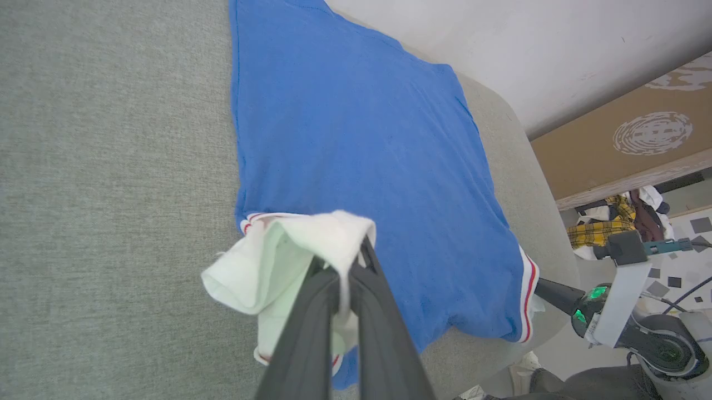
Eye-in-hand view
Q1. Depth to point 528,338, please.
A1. Point 528,338 lies at roughly 28.9 cm from the camera.

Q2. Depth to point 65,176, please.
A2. Point 65,176 lies at roughly 14.2 cm from the camera.

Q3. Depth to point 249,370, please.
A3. Point 249,370 lies at roughly 16.8 cm from the camera.

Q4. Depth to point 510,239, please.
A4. Point 510,239 lies at roughly 33.4 cm from the camera.

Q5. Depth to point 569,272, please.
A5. Point 569,272 lies at roughly 46.7 cm from the camera.

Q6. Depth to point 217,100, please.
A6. Point 217,100 lies at roughly 20.5 cm from the camera.

